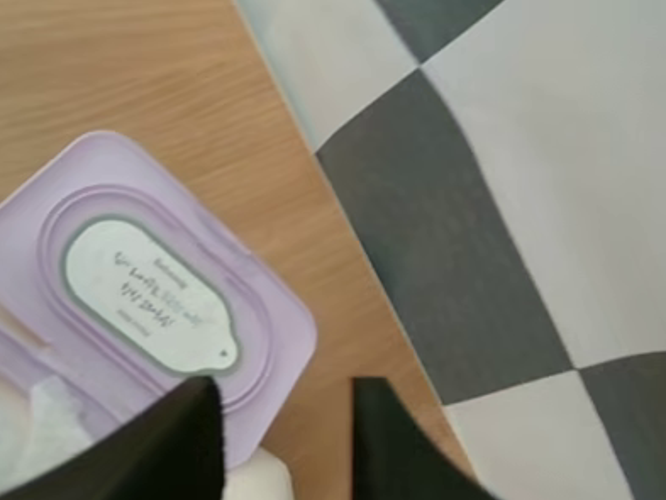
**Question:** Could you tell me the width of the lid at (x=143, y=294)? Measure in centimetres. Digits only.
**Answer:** 7.4

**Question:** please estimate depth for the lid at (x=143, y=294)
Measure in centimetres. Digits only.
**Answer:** 21.4

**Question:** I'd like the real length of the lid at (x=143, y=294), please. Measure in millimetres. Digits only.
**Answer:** 110

